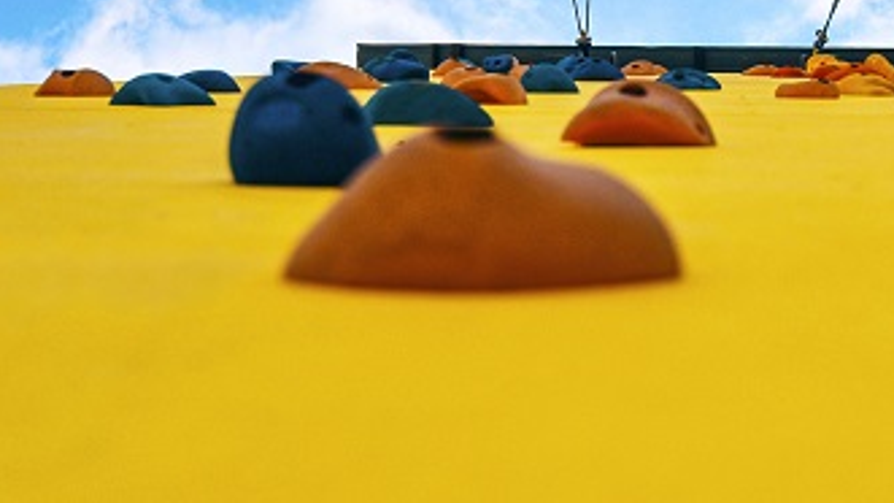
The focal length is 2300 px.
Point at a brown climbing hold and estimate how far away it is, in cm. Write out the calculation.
Pixel: (482, 223)
Endpoints: (317, 223), (665, 225)
Span in the image = √((665 - 317)² + (225 - 223)²) = 348 px
Physical span ≈ 20.1 cm
Distance = focal length · physical span / span in the image = 2300 · 20.1 / 348 = 132.8 cm
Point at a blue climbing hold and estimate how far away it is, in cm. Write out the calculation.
Pixel: (298, 133)
Endpoints: (230, 139), (368, 125)
Span in the image = √((368 - 230)² + (139 - 125)²) = 139 px
Physical span ≈ 10.8 cm
Distance = focal length · physical span / span in the image = 2300 · 10.8 / 139 = 178.7 cm
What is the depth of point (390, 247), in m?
1.314
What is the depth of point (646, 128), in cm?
225.0
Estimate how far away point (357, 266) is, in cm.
131.8
